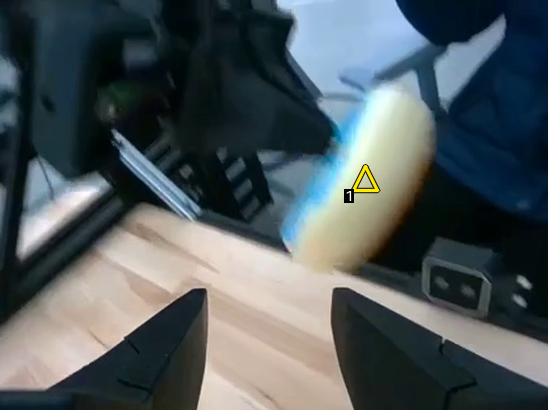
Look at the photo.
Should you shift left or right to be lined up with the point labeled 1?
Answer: right
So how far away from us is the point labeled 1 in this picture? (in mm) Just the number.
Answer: 142
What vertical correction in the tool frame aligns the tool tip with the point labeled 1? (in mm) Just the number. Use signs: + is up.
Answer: 24
